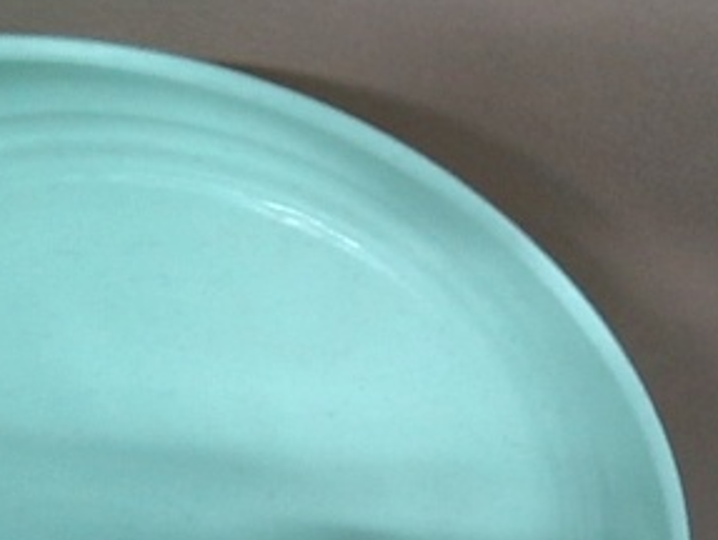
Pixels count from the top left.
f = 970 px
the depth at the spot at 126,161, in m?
About 0.161 meters from the camera.
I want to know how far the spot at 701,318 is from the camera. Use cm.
Approximately 16.8 centimeters.
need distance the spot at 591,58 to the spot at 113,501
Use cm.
About 12.0 centimeters, straight-line.
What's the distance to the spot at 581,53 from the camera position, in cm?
15.5 centimeters, roughly.
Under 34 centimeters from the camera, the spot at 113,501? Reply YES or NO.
YES.
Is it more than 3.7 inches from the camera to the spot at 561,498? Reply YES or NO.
YES.
